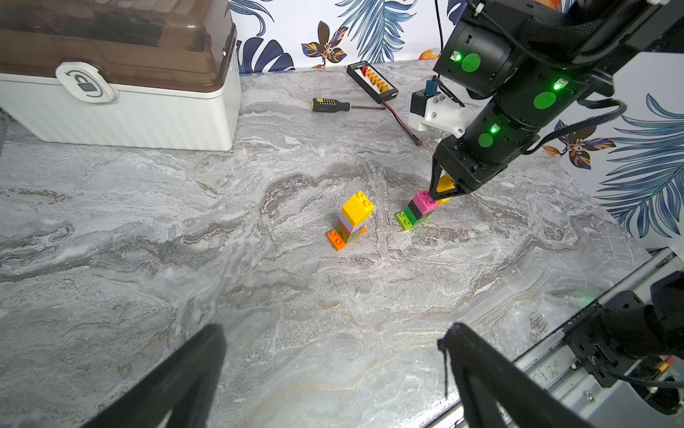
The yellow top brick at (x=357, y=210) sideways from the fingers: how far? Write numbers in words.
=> right by three centimetres
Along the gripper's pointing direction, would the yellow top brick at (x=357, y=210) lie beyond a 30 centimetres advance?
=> no
